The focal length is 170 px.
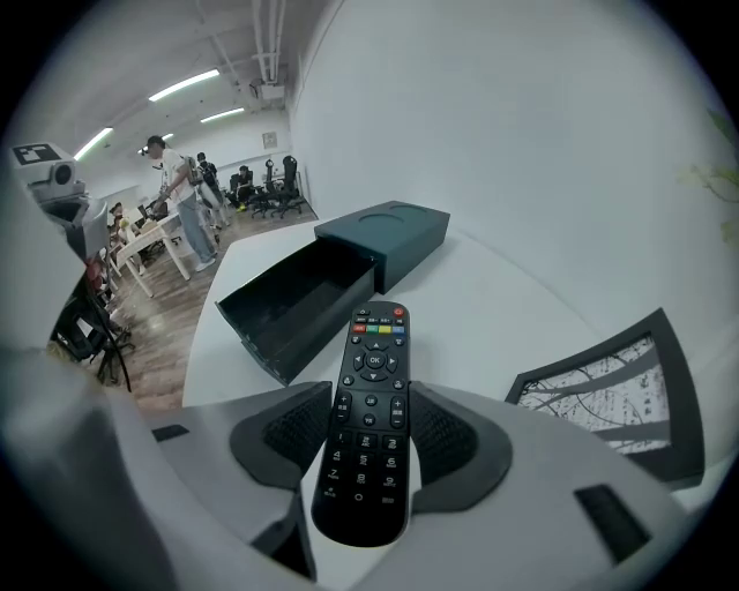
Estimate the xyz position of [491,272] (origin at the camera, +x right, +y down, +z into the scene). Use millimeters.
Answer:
(232, -50, 295)

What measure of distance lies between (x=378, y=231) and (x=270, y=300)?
0.630 ft

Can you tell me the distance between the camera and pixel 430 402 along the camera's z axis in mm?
72

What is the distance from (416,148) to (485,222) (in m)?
0.359

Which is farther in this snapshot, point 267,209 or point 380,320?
point 267,209

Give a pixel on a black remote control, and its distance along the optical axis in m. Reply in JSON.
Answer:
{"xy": [370, 421], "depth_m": 0.087}

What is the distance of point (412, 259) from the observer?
0.277 metres

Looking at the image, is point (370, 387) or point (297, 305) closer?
point (370, 387)

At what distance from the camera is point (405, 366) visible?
10.6cm

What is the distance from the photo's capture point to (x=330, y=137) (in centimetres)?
110.3

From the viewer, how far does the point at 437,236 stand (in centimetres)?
32.1

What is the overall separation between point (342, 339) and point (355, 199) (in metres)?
1.133

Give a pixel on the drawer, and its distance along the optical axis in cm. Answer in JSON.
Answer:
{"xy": [295, 304], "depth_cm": 24.5}

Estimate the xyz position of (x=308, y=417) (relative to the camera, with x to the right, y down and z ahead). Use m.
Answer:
(-0.029, 0.056, 0.071)

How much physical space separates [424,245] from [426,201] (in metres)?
0.346

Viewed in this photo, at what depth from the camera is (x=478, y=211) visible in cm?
36.3

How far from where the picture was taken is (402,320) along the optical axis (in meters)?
0.123

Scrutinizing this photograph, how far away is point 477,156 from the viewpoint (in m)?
0.300

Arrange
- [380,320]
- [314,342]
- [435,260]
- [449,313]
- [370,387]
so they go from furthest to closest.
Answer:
1. [435,260]
2. [449,313]
3. [314,342]
4. [380,320]
5. [370,387]
